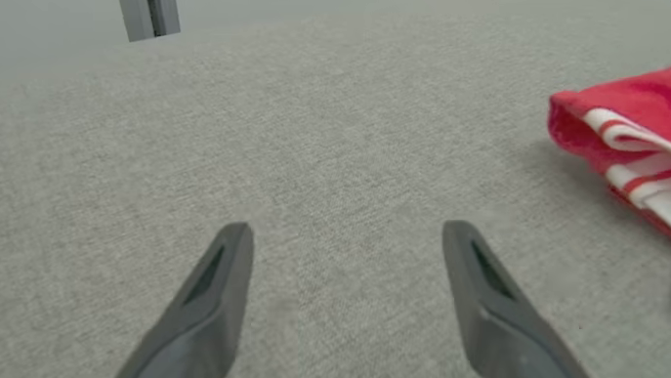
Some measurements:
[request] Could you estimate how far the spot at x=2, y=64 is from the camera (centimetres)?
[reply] about 50.7 cm
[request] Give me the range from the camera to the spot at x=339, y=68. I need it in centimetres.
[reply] about 25.8 cm
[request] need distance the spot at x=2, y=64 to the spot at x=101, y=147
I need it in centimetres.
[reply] about 42.1 cm
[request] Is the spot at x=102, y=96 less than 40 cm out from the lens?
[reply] yes
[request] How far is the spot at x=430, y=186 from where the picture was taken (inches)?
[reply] about 7.1 in
